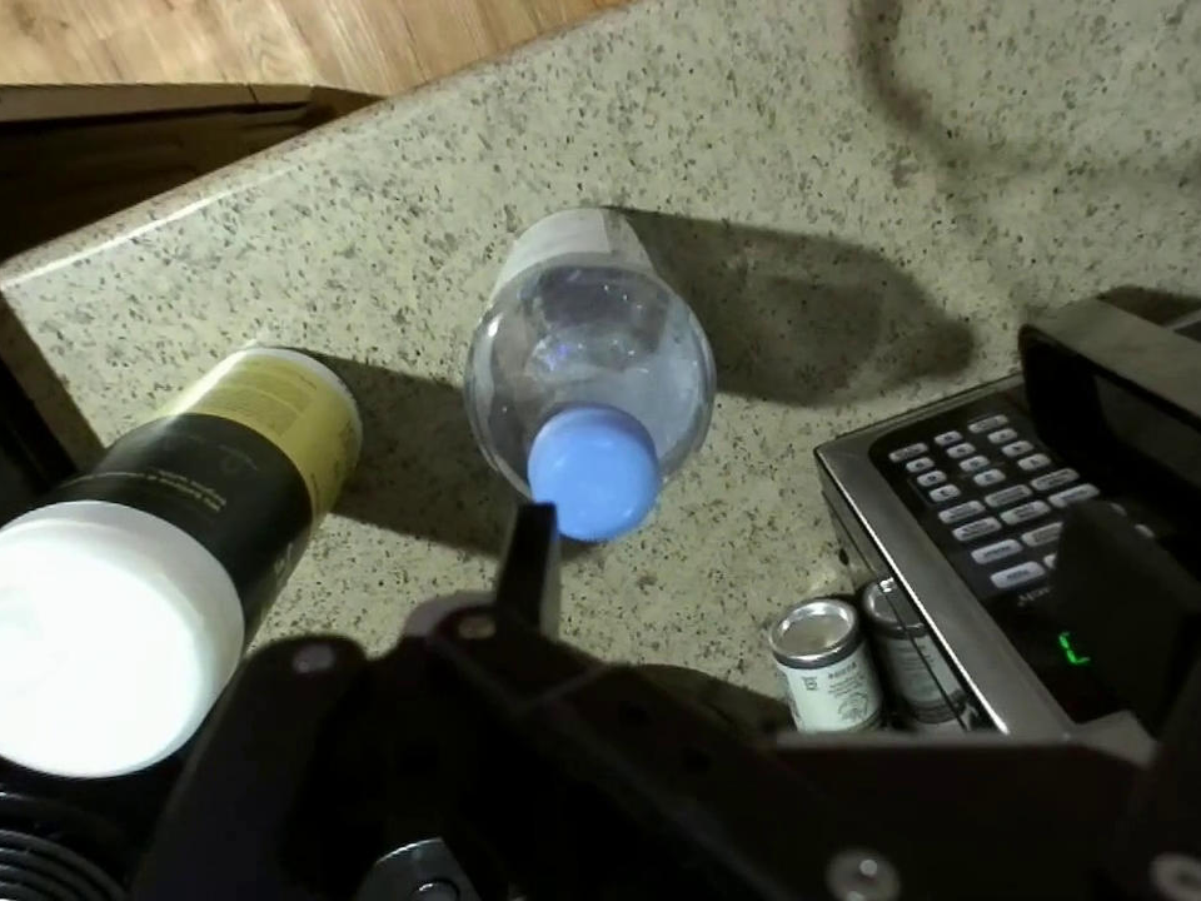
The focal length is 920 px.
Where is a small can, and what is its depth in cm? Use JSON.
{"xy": [830, 690], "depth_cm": 48.8}
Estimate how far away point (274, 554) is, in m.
0.334
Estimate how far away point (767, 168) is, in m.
0.442
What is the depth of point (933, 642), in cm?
30.9
